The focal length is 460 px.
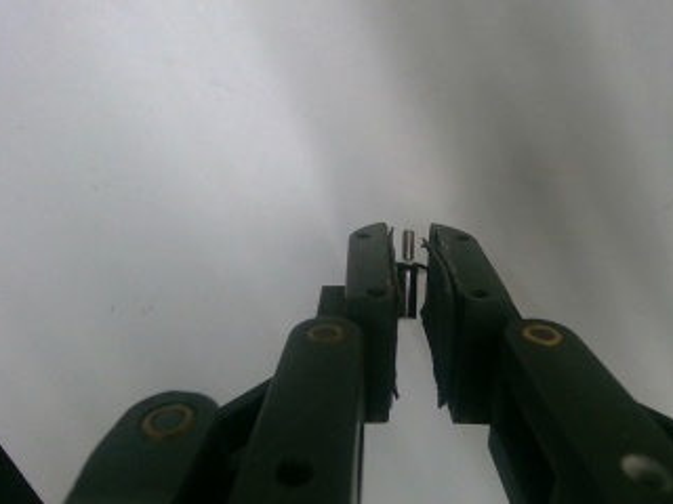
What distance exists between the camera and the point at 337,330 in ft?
0.242

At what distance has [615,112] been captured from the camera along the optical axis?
12.8cm

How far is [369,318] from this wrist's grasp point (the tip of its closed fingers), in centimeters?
3.6

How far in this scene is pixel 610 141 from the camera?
129mm

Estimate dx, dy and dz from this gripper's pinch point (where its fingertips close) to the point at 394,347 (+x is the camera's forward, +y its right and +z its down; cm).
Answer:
(-3.2, -0.7, 0.8)

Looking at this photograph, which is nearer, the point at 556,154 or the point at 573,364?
the point at 573,364

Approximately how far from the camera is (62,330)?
140 mm

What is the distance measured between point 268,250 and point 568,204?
90mm

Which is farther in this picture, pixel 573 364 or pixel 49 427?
pixel 49 427

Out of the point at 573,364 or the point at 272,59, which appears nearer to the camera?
the point at 573,364

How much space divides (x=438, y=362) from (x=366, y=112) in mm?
74

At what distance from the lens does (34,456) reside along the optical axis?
5.77 inches

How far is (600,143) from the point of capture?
0.129 metres

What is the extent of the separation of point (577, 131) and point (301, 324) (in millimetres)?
104

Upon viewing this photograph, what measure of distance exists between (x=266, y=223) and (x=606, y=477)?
0.350ft

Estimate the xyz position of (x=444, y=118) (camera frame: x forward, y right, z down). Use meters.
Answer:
(0.129, 0.031, -0.038)

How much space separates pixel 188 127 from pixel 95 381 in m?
0.081

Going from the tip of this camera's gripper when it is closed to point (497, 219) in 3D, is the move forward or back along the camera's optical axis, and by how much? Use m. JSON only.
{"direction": "forward", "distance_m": 0.021}

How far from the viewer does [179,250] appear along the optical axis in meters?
0.136

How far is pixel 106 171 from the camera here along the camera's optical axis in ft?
0.439

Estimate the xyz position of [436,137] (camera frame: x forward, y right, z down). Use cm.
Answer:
(13.0, 2.9, -3.3)

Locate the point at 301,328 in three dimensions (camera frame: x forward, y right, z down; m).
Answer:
(0.075, -0.005, 0.013)

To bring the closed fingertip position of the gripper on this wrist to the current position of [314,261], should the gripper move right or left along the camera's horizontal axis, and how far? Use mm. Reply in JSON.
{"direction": "left", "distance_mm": 24}

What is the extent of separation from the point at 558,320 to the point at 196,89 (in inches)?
4.98

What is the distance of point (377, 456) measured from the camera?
0.143 m
